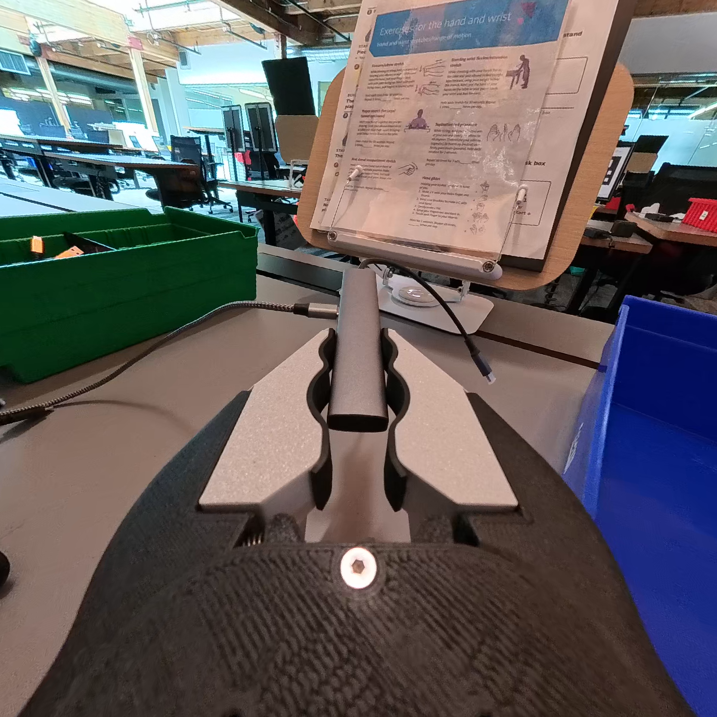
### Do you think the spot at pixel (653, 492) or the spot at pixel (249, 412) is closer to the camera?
The spot at pixel (249, 412).

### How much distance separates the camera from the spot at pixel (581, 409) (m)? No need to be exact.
0.29 m.

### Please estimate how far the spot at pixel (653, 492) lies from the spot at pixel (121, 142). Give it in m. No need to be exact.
6.60 m.

